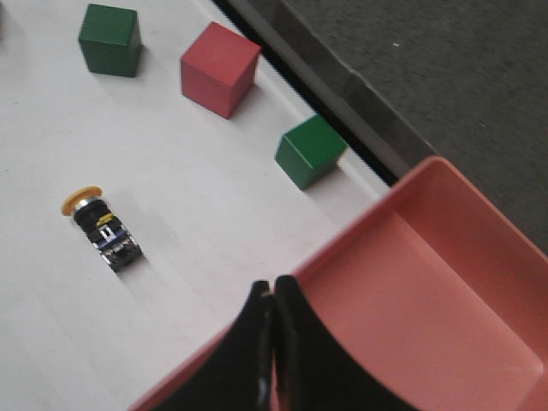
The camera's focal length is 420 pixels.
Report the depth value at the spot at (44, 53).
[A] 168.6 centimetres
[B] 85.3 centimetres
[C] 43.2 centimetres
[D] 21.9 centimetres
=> [C] 43.2 centimetres
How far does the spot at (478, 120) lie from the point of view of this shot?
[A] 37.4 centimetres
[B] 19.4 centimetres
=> [A] 37.4 centimetres
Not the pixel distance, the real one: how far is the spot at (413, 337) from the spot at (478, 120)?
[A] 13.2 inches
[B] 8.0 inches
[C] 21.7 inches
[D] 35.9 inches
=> [B] 8.0 inches
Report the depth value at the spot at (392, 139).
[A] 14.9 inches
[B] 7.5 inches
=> [A] 14.9 inches
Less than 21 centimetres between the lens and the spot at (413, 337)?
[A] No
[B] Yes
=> [A] No
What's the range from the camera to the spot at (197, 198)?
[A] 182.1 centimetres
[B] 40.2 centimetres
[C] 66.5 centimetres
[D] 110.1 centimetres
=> [B] 40.2 centimetres
